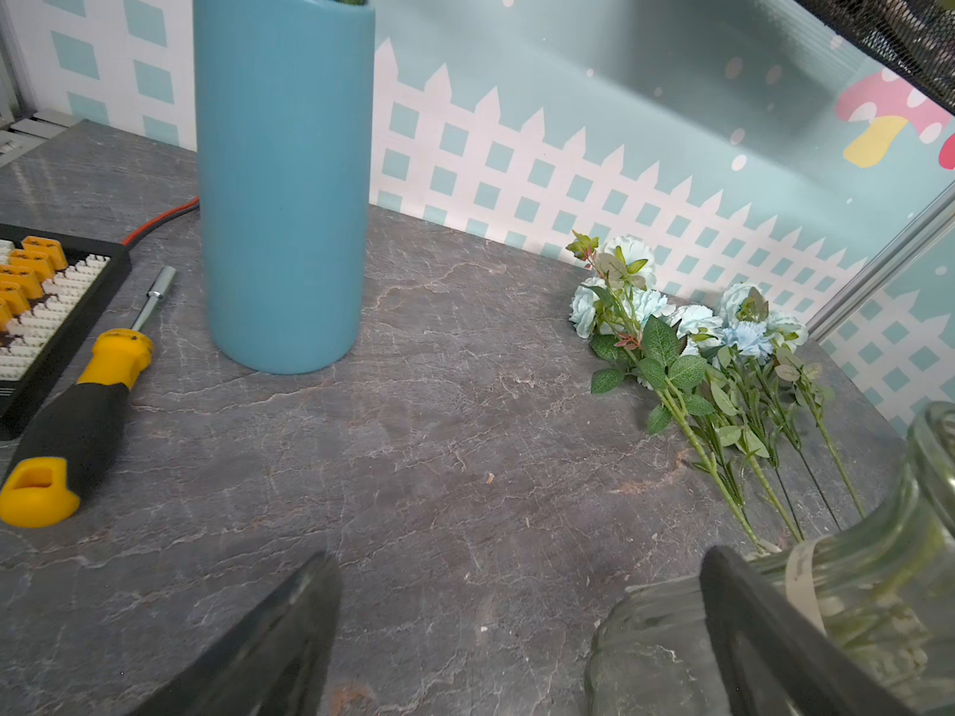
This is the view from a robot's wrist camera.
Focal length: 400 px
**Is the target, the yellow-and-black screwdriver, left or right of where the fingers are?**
left

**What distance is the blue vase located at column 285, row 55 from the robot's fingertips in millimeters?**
207 mm

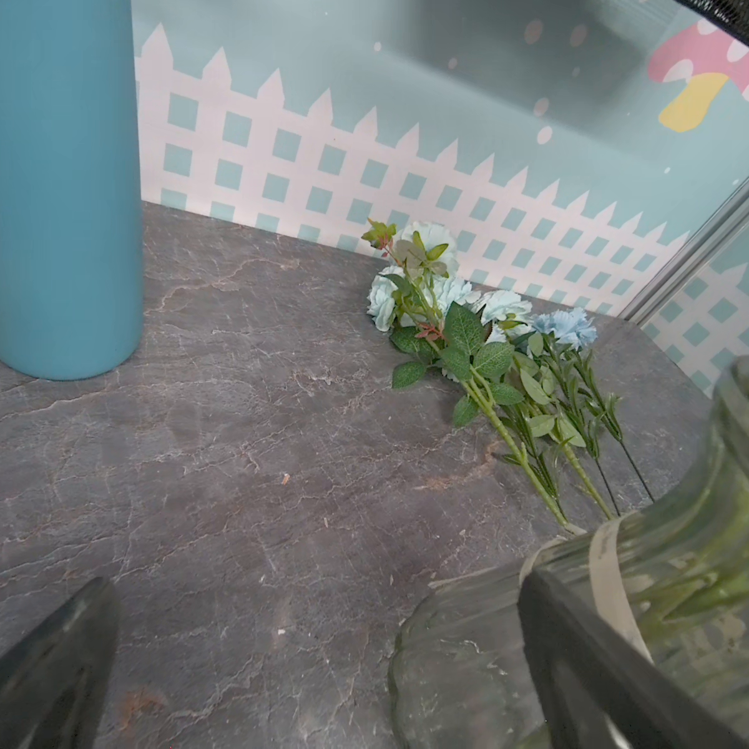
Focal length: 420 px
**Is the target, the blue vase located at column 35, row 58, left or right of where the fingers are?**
left

